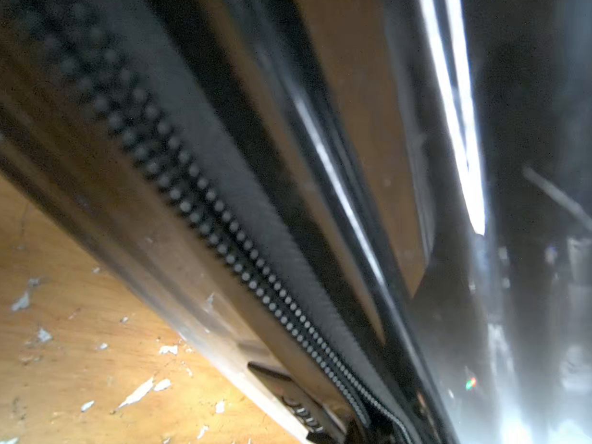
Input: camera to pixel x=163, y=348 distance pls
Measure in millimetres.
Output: Roughly 164mm.
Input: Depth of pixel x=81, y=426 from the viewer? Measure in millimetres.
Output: Roughly 142mm.
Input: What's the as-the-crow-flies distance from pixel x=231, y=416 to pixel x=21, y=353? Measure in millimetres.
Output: Roughly 104mm.
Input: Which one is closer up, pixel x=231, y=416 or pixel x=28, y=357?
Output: Pixel x=28, y=357.
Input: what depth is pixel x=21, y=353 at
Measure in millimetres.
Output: Roughly 131mm.
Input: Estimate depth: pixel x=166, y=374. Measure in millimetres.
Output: Roughly 165mm.
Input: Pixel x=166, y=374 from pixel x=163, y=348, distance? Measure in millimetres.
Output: Roughly 12mm.
